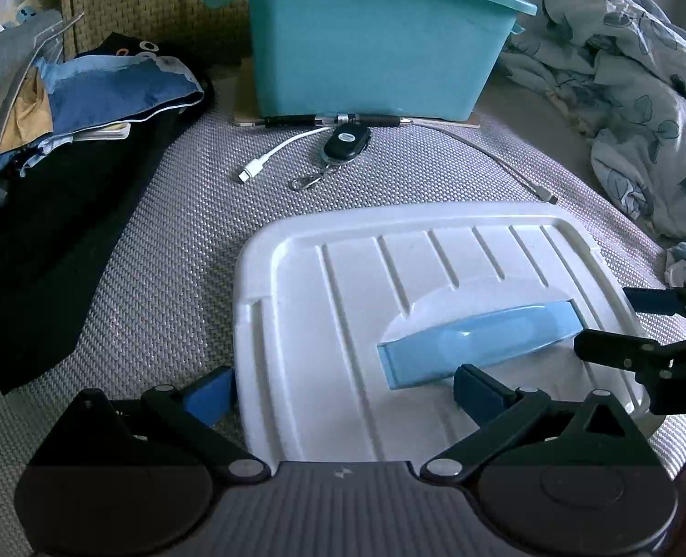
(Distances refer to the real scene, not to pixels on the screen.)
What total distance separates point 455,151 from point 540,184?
88 millimetres

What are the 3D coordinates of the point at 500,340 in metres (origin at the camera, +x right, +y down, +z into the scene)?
(0.079, 0.031, 0.156)

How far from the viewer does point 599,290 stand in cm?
18.9

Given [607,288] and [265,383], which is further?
[607,288]

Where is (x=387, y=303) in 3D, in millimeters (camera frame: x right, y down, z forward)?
(21, 12, 164)

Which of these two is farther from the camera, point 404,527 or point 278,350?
point 278,350

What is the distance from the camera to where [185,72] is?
0.252 metres

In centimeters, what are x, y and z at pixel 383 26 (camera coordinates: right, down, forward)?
(3.0, -19.4, 20.6)

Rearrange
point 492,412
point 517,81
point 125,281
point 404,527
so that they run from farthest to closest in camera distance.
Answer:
point 517,81 > point 125,281 > point 492,412 > point 404,527

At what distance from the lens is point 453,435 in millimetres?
129

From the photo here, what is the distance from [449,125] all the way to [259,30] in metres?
0.206

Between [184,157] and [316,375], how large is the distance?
21.1 centimetres

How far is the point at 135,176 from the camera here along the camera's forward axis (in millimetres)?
203

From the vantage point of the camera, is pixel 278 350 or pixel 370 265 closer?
pixel 278 350

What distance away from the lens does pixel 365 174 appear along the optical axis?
0.805ft

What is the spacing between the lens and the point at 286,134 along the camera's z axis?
0.271m

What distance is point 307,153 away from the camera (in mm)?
255

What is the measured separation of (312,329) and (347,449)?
0.184ft

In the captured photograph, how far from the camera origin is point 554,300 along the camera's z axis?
17.6 centimetres

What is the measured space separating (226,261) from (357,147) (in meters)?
0.134

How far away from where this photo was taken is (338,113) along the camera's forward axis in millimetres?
278

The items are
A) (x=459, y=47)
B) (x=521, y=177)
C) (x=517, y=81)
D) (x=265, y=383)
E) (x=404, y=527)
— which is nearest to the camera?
(x=404, y=527)

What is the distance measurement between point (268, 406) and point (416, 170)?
8.14 inches
